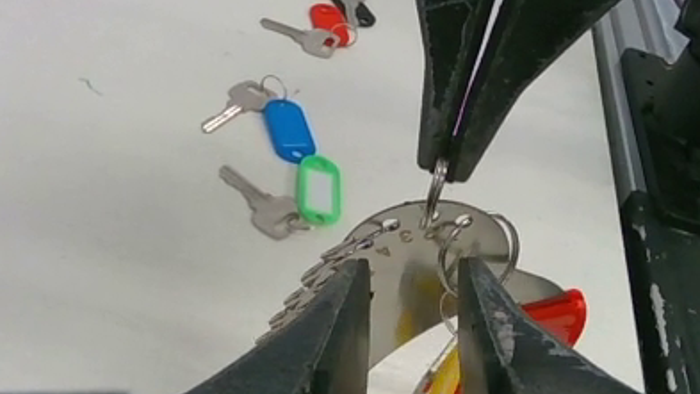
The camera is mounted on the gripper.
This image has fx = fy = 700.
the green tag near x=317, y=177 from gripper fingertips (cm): 21.9
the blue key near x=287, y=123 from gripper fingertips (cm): 24.9
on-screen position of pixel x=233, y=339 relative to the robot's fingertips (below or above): below
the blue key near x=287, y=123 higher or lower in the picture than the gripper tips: higher
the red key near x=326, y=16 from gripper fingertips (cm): 35.5
